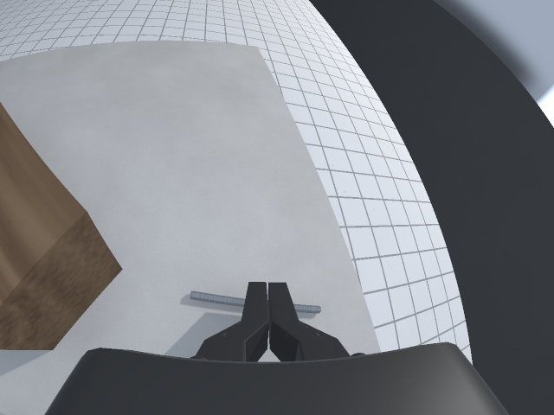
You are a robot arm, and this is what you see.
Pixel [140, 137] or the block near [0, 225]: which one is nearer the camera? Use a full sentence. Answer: Comparing pixel [140, 137] with the block near [0, 225], the nearer to the camera is the block near [0, 225].
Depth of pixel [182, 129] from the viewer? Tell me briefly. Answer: In camera coordinates, pixel [182, 129] has a depth of 5.9 inches.
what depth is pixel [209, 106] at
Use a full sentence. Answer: Relative to the camera, pixel [209, 106] sits at a depth of 6.5 inches.
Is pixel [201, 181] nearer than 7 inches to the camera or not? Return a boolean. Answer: true
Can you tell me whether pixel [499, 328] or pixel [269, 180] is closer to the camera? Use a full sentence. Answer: Comparing how far pixel [499, 328] and pixel [269, 180] are from the camera, the nearer is pixel [269, 180].
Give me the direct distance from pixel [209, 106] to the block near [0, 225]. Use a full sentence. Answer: The vector from pixel [209, 106] to the block near [0, 225] has a length of 5.7 inches.
